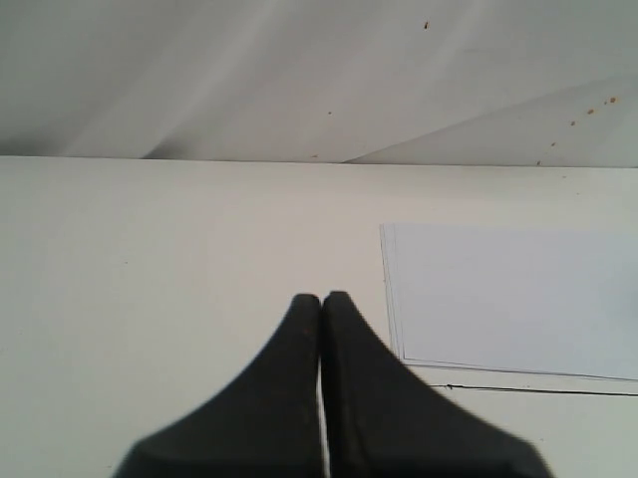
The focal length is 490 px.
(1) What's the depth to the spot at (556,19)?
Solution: 579 mm
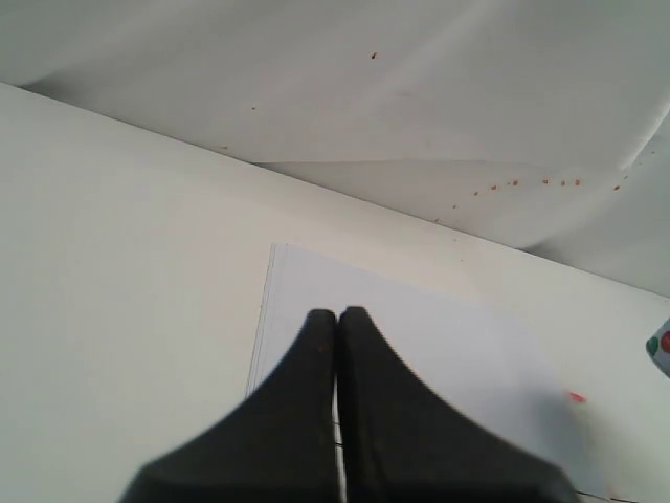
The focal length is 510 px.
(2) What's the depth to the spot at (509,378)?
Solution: 512 mm
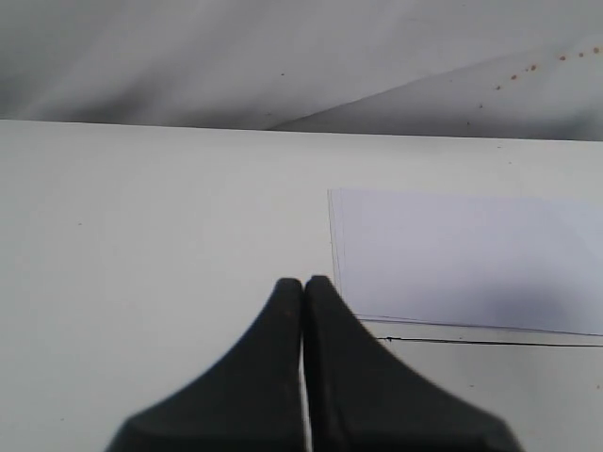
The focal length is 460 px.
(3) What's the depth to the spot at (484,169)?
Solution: 619 mm
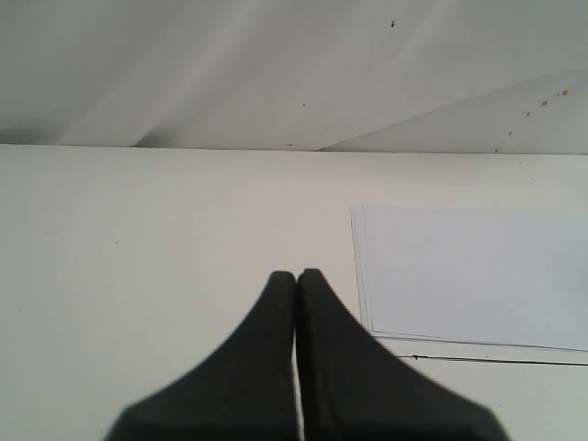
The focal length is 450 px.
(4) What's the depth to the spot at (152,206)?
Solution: 547 mm
